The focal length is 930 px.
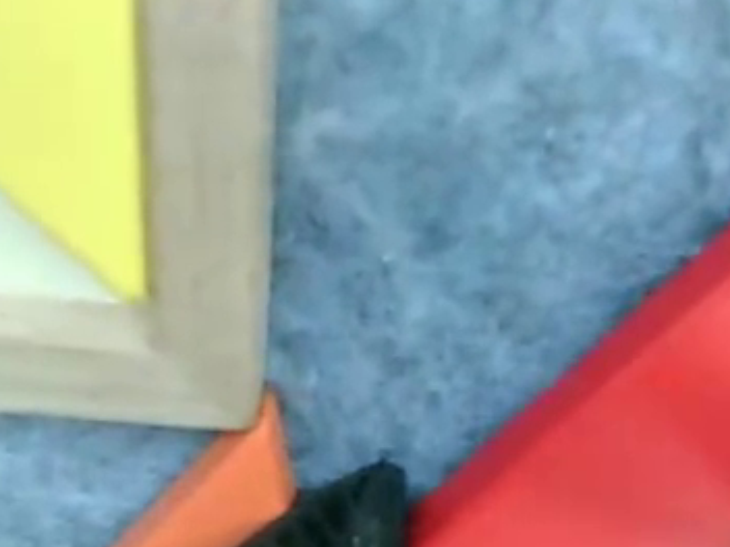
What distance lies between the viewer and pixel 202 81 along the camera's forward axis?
7.9 centimetres

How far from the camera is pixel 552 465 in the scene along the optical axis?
9.8 cm

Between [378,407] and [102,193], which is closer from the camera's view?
[102,193]

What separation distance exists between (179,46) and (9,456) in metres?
0.058

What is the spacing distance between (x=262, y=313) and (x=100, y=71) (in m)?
0.027

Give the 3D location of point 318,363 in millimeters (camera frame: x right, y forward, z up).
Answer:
(-5, 103, -10)

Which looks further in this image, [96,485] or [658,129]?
[96,485]

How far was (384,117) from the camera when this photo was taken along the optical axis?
0.088 meters

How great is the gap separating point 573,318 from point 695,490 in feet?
0.077

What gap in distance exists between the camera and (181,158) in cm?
8.2

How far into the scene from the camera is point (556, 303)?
97mm

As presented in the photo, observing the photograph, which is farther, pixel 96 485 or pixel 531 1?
pixel 96 485

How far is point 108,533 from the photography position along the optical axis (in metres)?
0.118

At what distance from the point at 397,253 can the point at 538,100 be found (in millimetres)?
21

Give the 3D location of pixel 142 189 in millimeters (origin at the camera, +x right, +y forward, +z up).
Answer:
(-19, 84, 7)

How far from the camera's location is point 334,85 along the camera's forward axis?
0.087 metres

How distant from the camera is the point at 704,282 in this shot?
0.088 metres

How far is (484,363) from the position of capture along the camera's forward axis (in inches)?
4.00

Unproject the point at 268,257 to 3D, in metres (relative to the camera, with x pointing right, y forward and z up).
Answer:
(-0.009, 0.091, 0.001)

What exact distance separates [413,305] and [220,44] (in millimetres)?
34
